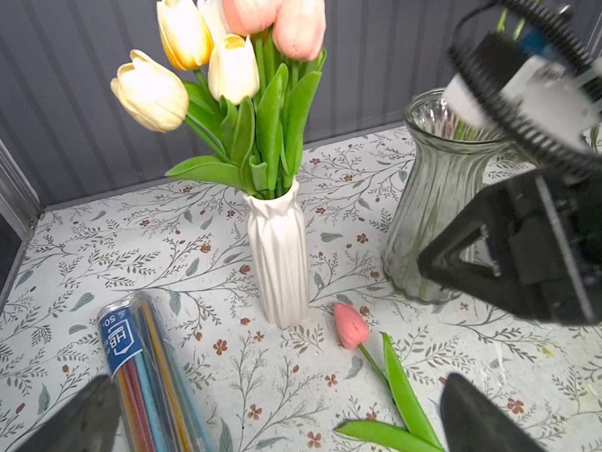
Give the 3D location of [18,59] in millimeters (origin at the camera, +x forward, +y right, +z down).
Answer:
(455, -406, -224)

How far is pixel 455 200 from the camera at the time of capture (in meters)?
0.336

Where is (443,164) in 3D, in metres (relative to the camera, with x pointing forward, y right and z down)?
(0.312, 0.123, -0.051)

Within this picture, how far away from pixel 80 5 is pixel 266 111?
1.338 ft

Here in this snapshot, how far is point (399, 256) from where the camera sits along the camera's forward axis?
409 millimetres

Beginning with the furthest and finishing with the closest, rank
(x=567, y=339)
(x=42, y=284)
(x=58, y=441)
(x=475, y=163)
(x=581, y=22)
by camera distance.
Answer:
(x=581, y=22)
(x=42, y=284)
(x=567, y=339)
(x=475, y=163)
(x=58, y=441)

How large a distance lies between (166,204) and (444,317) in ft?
1.467

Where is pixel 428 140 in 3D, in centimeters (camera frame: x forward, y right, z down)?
(29.8, 10.7, -6.8)

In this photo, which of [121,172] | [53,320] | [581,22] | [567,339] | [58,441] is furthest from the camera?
[581,22]

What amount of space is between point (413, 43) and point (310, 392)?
573 mm

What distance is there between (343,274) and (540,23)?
0.349 m

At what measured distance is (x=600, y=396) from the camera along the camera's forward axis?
0.365 metres

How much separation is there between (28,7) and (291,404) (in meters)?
0.570

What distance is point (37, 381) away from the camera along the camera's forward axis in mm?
389

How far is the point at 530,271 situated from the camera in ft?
0.523

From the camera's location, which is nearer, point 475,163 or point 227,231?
point 475,163

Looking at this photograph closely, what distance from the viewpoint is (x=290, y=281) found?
0.366 metres

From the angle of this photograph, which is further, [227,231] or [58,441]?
[227,231]

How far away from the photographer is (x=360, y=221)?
53.3 centimetres

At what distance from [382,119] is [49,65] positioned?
0.596m

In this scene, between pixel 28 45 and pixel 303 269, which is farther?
pixel 28 45

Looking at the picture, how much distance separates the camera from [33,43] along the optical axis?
0.448 m

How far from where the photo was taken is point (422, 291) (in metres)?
0.418
